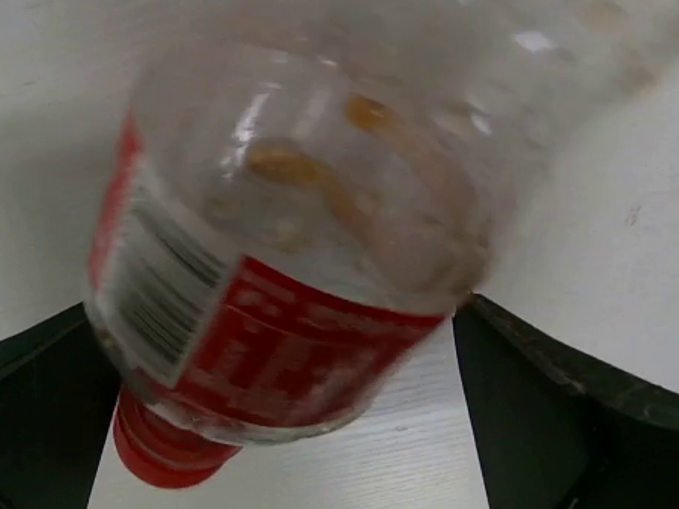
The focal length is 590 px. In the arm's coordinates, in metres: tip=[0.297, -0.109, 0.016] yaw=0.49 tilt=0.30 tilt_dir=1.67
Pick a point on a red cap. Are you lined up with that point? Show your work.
Red cap: pixel (170, 458)
Spot straight below the gripper: (289, 289)
Gap right in the picture ≈ -0.028 m
Gap up in the picture ≈ -0.008 m
Picture right, in the arm's axes = (cos(yaw), sin(yaw)) = (cos(0.49), sin(0.49)) = (0.882, 0.471)
Picture up, in the arm's axes = (-sin(yaw), cos(yaw)) = (-0.471, 0.882)
Move = gap right · picture right + gap up · picture up = -0.028 · (0.882, 0.471) + (-0.008) · (-0.471, 0.882) = (-0.021, -0.020) m
Goal = tip + move = (0.297, -0.109) + (-0.021, -0.020) = (0.276, -0.129) m
Distance to move = √((-0.021)² + (-0.020)²) = 0.029 m
Lined up (within 0.02 m)? 0.029 ≥ 0.02, so no
